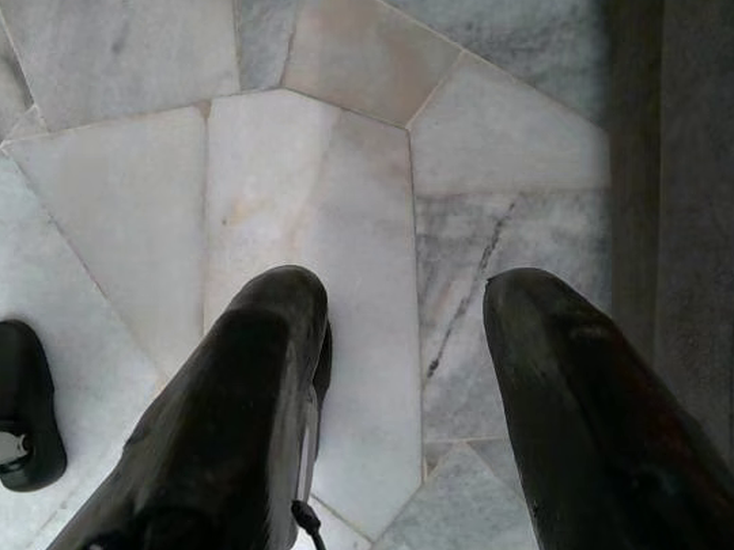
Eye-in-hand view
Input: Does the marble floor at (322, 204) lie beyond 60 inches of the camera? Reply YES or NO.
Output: NO
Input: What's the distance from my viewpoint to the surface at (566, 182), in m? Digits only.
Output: 0.645
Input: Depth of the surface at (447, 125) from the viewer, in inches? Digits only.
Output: 25.2
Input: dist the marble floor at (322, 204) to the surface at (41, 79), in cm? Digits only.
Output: 36.4
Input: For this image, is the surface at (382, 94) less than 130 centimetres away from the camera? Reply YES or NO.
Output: YES
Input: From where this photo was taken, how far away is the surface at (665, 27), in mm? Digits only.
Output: 377
